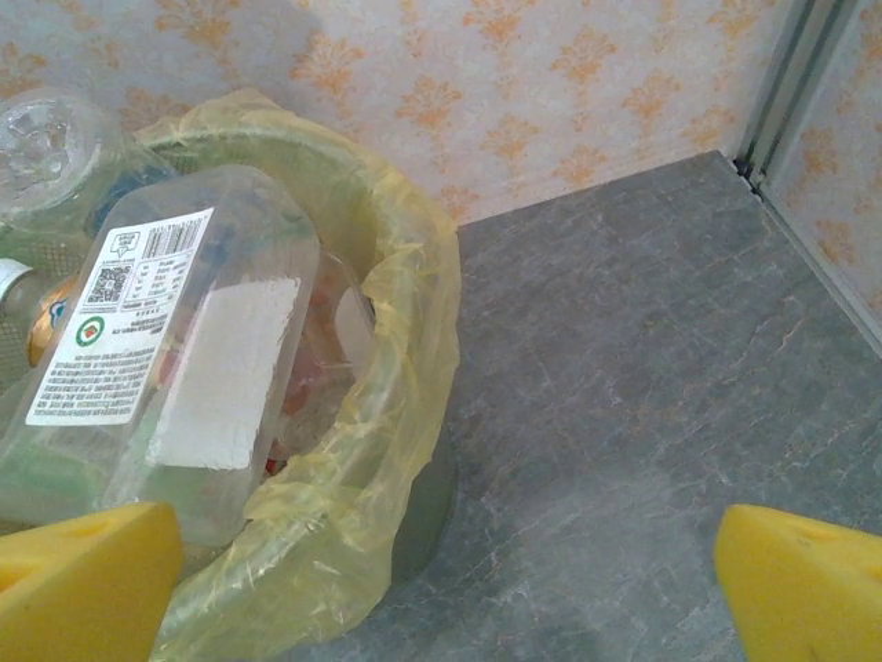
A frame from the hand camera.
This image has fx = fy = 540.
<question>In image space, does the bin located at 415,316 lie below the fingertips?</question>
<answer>no</answer>
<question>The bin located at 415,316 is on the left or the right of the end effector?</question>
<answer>left</answer>
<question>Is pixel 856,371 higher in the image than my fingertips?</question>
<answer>yes</answer>
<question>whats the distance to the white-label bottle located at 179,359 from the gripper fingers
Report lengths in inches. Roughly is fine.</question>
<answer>5 inches</answer>
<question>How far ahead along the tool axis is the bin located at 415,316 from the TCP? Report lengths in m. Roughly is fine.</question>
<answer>0.12 meters</answer>
